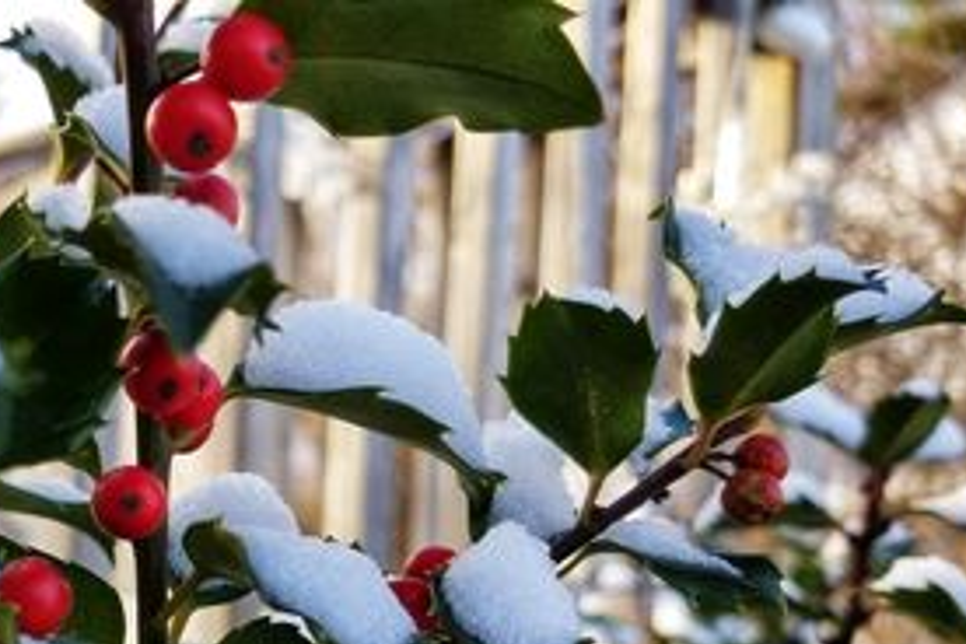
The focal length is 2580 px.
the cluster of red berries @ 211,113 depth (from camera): 30.4cm
